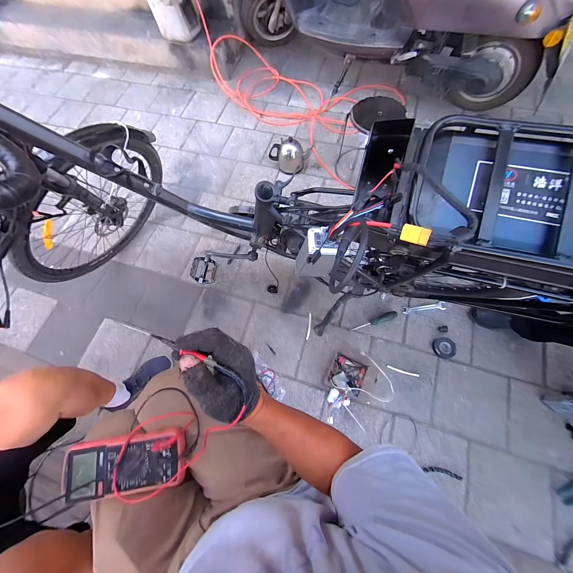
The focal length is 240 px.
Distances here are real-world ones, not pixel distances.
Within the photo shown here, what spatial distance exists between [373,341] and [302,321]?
29.1 centimetres

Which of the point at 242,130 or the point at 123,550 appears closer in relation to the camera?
the point at 123,550

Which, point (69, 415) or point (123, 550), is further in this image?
point (69, 415)

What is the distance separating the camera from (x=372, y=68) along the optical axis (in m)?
1.504

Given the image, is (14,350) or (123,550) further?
(14,350)

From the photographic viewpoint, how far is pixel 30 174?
0.309 metres

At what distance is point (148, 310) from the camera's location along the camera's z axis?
1.074 meters

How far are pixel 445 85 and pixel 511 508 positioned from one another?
170.0 centimetres

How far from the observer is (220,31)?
150.0cm

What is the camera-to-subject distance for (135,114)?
5.046ft

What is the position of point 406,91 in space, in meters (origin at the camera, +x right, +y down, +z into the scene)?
(0.660, -1.071, 1.355)

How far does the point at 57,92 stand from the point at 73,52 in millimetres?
293

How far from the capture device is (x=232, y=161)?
1.364 meters

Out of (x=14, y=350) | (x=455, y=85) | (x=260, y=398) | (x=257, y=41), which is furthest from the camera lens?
(x=257, y=41)

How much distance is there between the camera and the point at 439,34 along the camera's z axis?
1067mm

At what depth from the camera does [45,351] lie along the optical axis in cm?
101.9

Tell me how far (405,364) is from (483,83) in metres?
1.237

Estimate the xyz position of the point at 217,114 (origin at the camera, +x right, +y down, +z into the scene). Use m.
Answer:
(-0.418, -1.040, 1.484)

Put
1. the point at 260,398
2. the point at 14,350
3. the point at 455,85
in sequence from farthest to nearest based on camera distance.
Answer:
the point at 455,85
the point at 14,350
the point at 260,398

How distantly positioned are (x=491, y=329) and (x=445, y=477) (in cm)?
53.5

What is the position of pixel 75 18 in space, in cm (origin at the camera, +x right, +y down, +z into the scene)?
(-138.5, -175.4, 160.6)

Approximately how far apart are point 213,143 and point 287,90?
585 mm

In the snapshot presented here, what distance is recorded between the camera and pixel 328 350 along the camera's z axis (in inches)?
37.43
